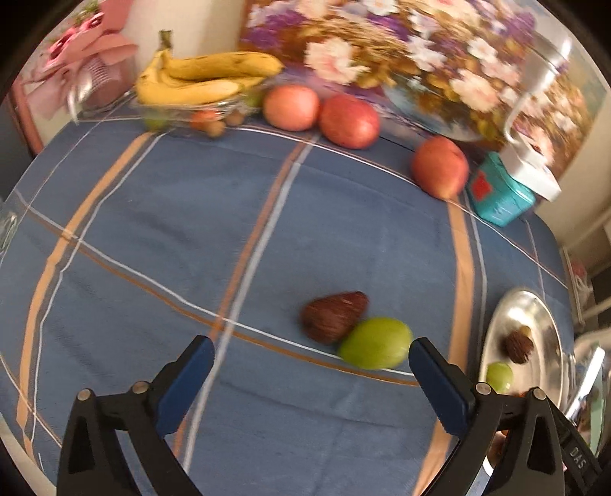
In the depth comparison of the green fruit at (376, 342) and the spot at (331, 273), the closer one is the green fruit at (376, 342).
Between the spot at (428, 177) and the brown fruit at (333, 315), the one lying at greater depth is the spot at (428, 177).
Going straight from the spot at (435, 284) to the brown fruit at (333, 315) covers 115 mm.
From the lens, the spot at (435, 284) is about 197 mm away.
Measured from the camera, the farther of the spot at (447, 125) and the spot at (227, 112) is the spot at (447, 125).
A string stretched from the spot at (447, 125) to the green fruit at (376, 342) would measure 310 mm.
